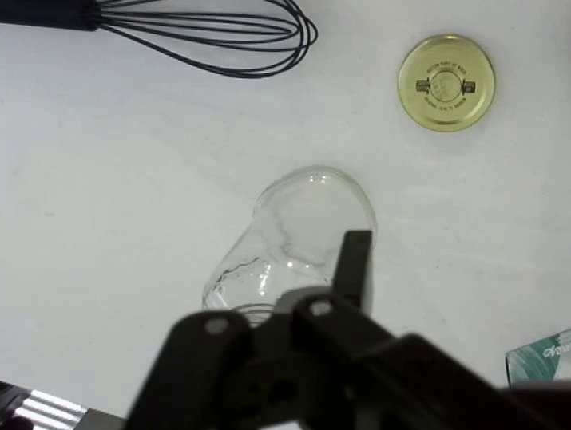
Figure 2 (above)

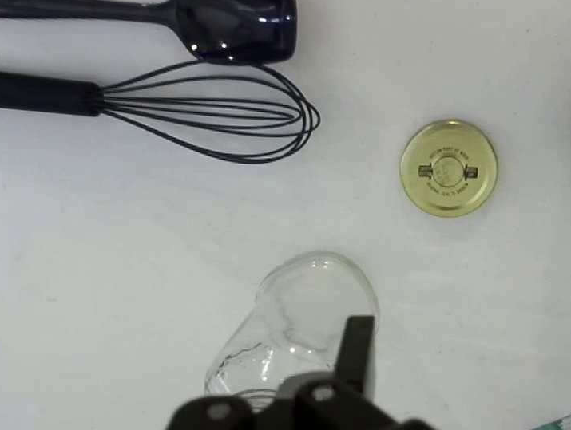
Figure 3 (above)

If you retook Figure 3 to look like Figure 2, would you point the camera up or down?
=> down
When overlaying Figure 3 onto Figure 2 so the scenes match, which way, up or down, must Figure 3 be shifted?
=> up
